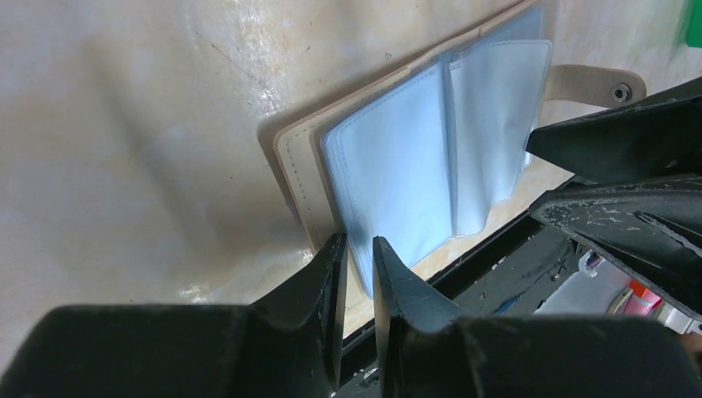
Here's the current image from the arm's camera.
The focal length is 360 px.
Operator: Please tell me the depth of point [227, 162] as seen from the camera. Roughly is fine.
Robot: About 11 cm
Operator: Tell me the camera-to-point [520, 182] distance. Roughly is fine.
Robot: About 24 cm
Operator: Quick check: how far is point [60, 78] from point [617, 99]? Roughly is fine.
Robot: About 22 cm
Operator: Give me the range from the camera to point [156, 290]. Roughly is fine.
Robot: About 11 cm
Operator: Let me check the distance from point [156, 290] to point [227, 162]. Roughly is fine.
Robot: About 5 cm
